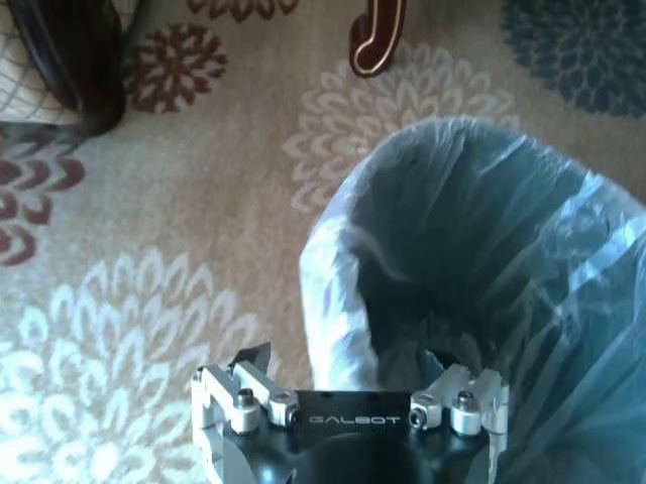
[request] Let me know the depth of the surface at (x=117, y=153).
[reply] Around 61.5 cm
[request] Give me the range from the camera to the surface at (x=424, y=208).
[reply] Around 31.0 cm
[request] Find the depth of the surface at (x=141, y=37).
[reply] Around 75.7 cm
[request] In three-dimensional space, how far apart are the surface at (x=316, y=50) and the surface at (x=117, y=153)?
[reply] Around 43.1 cm
[request] How far back from the lens is the surface at (x=316, y=50)?
[reply] Around 71.8 cm
[request] Compared to the surface at (x=298, y=367), how much farther from the lens is the surface at (x=331, y=135)?
[reply] Around 16.5 cm
[request] How far off is the surface at (x=331, y=135) from the surface at (x=65, y=237)?
[reply] Around 47.7 cm
[request] The surface at (x=65, y=237) closer than 100 cm to the lens?
[reply] Yes
